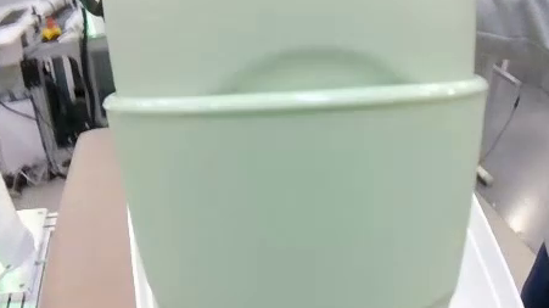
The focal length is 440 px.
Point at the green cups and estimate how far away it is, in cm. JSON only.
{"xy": [293, 168], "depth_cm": 5.6}
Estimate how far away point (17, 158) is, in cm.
230.0
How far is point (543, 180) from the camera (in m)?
2.387
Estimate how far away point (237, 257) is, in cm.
6.3
